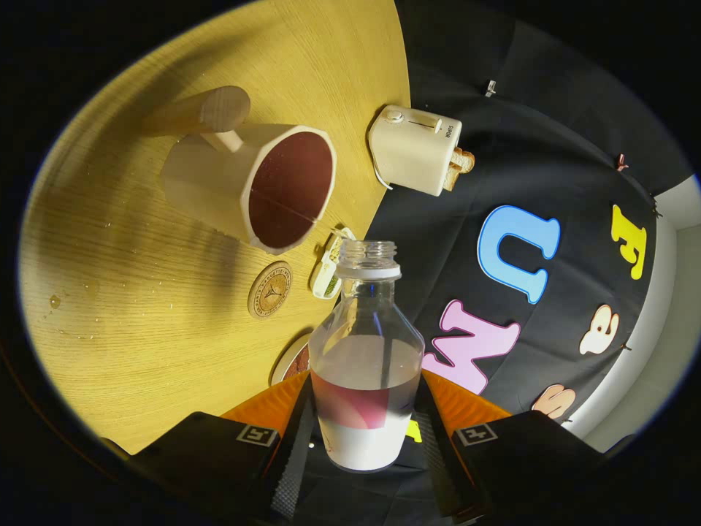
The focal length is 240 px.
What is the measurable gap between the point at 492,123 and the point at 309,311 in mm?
967

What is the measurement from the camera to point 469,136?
66.9cm

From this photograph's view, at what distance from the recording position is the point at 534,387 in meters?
0.54

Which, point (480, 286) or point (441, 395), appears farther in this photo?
point (480, 286)

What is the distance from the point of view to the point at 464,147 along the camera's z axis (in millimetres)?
673

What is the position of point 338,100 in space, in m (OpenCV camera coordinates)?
(-0.023, -0.254, 0.253)

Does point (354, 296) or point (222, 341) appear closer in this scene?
point (354, 296)

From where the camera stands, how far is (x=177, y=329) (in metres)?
0.16

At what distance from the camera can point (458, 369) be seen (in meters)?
0.62

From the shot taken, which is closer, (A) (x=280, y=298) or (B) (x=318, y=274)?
(A) (x=280, y=298)

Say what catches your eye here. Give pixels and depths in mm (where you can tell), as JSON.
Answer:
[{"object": "toaster", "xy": [415, 150], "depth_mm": 358}, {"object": "cup", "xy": [261, 186]}, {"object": "table", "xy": [152, 322]}, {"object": "round coaster", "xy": [269, 291], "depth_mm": 281}, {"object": "bottle", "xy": [366, 351], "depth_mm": 96}]

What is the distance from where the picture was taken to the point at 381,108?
38.3 cm

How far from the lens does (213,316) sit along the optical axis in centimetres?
20.7

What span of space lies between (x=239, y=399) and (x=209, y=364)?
0.12 m

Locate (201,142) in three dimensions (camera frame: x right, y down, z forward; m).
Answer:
(-0.075, -0.069, 0.086)

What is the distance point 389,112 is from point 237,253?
1.215 feet

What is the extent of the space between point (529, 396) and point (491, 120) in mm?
1204

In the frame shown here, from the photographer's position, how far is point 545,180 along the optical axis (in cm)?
58.8
